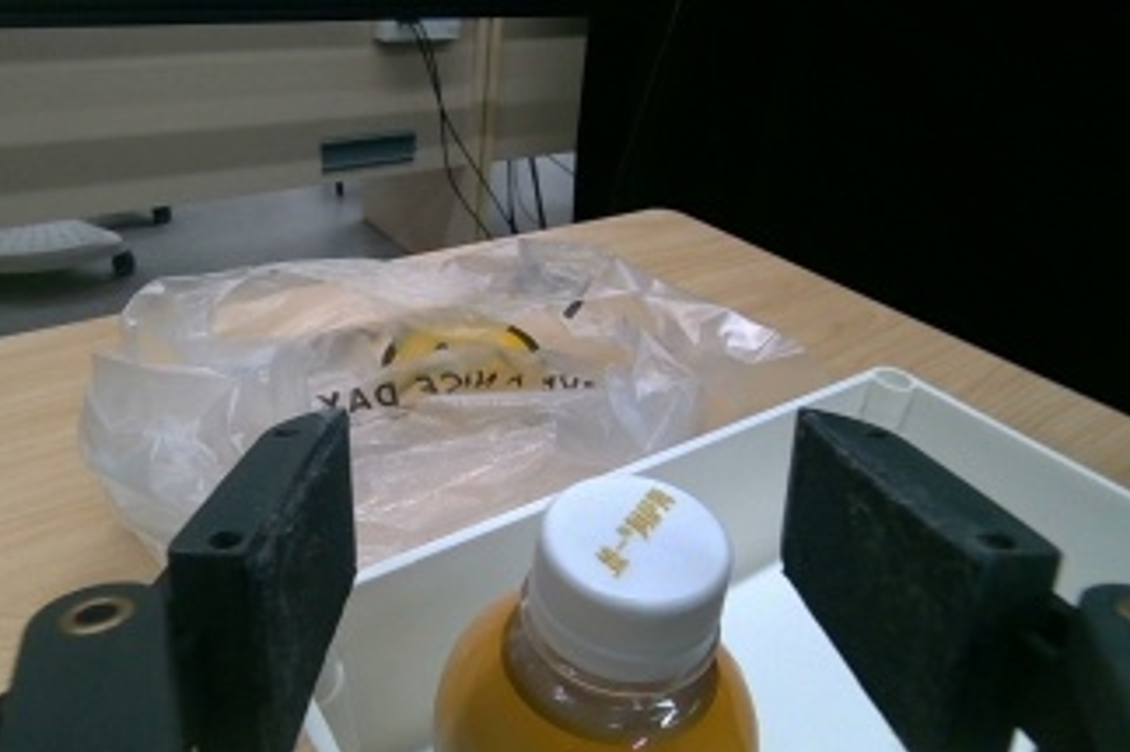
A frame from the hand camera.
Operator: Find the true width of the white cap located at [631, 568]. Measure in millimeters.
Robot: 23 mm
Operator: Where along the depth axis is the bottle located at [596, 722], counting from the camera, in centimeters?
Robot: 9.6 cm
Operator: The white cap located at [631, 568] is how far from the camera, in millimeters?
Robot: 92 mm
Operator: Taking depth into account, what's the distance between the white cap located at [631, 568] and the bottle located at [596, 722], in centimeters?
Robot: 2.1 cm
